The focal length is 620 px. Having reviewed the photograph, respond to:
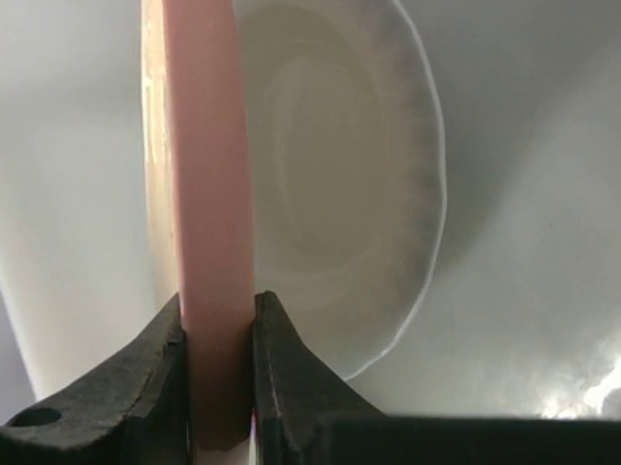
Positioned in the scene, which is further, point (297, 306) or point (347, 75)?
point (297, 306)

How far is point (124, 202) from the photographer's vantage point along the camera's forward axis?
0.344m

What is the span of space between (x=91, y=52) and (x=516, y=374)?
0.289 metres

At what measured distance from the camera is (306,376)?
91 millimetres

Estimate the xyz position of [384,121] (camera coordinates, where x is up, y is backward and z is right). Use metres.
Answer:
(0.035, -0.196, 0.023)

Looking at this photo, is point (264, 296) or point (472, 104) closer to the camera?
point (264, 296)

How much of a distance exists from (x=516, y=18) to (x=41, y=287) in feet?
0.783

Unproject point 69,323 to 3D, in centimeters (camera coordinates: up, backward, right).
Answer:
(-4.4, -28.5, -11.5)

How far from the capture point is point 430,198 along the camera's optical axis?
18.7cm

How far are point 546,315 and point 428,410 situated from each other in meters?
0.070

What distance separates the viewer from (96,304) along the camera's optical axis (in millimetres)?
296

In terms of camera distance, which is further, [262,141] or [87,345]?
[87,345]

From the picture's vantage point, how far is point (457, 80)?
222 mm

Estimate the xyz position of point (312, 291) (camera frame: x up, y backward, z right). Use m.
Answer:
(-0.022, -0.232, 0.000)

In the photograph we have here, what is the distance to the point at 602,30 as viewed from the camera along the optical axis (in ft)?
0.596

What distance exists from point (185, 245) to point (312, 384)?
0.035 metres

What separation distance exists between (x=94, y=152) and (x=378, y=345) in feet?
0.767

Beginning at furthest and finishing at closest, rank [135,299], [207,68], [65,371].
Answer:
[135,299] > [65,371] > [207,68]

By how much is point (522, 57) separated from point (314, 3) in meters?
0.072

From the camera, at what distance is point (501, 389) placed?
0.746 feet

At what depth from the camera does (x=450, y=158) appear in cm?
22.9

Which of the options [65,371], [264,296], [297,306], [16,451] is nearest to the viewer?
[16,451]

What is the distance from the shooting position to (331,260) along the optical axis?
0.224 m
